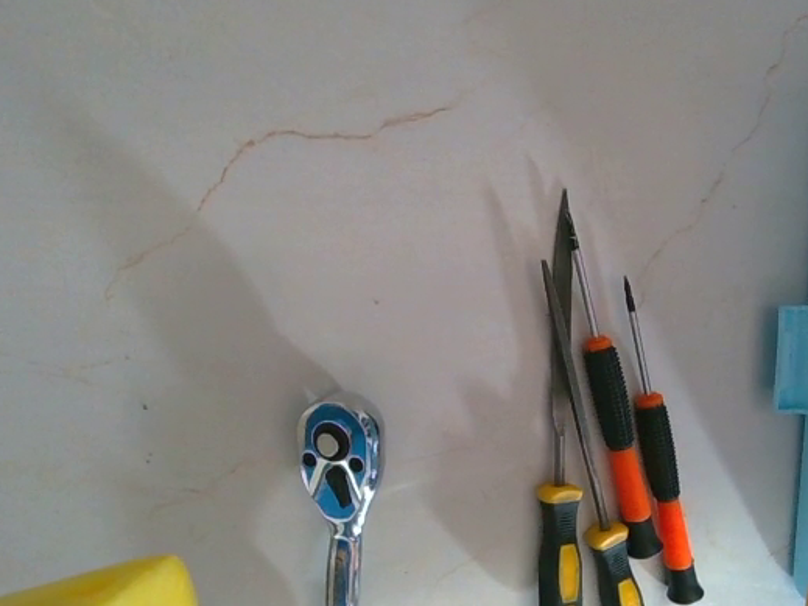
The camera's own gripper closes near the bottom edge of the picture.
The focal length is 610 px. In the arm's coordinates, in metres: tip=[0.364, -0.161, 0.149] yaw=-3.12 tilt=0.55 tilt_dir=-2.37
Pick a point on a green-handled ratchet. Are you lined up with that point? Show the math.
Green-handled ratchet: at (340, 469)
Spot straight below the gripper: (354, 440)
Gap right in the picture ≈ -0.004 m
Gap up in the picture ≈ -0.010 m
Picture right, in the arm's axes = (cos(yaw), sin(yaw)) = (cos(-3.12), sin(-3.12)) = (-1.000, -0.022)
Picture up, in the arm's axes = (-sin(yaw), cos(yaw)) = (0.022, -1.000)
Move = gap right × picture right + gap up × picture up = -0.004 × (-1.000, -0.022) + (-0.010) × (0.022, -1.000) = (0.004, 0.010) m
Goal = tip + move = (0.364, -0.161) + (0.004, 0.010) = (0.368, -0.151) m
Distance to move = √(0.004² + 0.010²) = 0.011 m
Lined up (within 0.02 m)? 0.011 < 0.02, so yes
